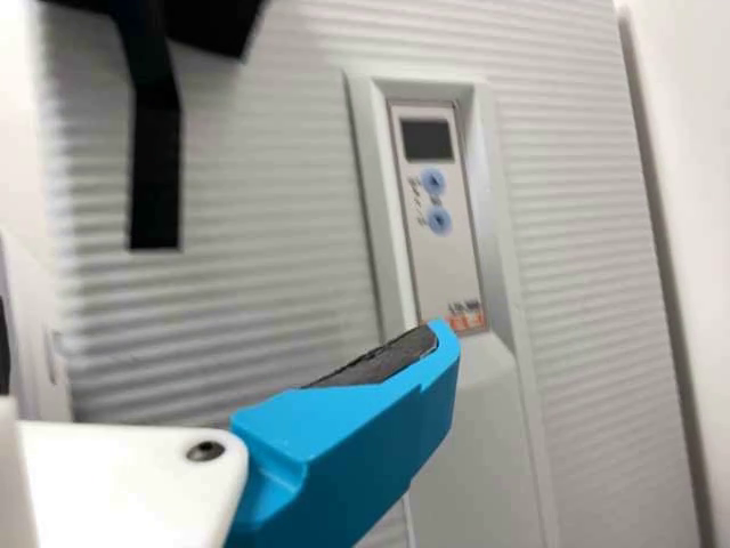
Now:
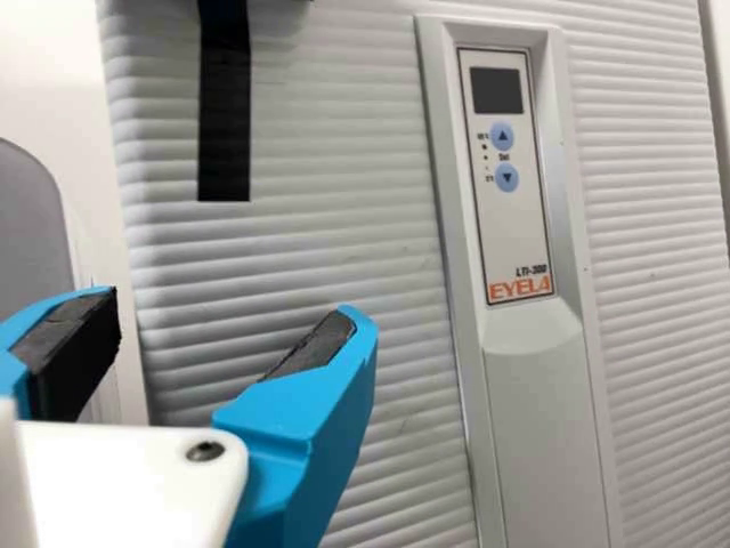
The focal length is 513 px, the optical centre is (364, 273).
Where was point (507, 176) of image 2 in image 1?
[439, 219]
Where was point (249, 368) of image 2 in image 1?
[175, 414]
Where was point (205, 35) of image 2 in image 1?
[137, 95]
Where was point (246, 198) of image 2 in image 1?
[178, 247]
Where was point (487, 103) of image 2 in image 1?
[418, 152]
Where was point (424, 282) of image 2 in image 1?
[357, 323]
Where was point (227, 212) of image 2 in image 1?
[158, 262]
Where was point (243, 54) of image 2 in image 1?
[173, 112]
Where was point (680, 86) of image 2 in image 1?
[606, 130]
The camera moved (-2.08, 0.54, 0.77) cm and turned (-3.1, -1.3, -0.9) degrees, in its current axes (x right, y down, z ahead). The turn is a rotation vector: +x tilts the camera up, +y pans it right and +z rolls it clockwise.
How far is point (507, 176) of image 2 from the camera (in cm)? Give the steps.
In image 1: (439, 219)
Lens distortion: small
Corrected for the turn = (439, 219) rotated by (3.1, 1.3, 0.9) degrees = (453, 192)
Disparity in x = 453 - 507 = -54 px
Pixels from centre = 453 - 364 = 89 px
Depth = (focal length × move right - pixels from centre × move ahead) / disparity = (513 × (-2.08) - 89 × 0.77) / (-54) = (-1067.04 - 68.53) / (-54) = -1135.57 / (-54) = 21.0 cm
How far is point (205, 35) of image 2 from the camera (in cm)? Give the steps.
In image 1: (137, 95)
Lens distortion: small
Corrected for the turn = (137, 95) rotated by (3.1, 1.3, 0.9) degrees = (149, 62)
Disparity in x = 149 - 205 = -56 px
Pixels from centre = 149 - 364 = -215 px
Depth = (focal length × move right - pixels from centre × move ahead) / disparity = (513 × (-2.08) - (-215) × 0.77) / (-56) = (-1067.04 - (-165.55)) / (-56) = -901.49 / (-56) = 16.1 cm
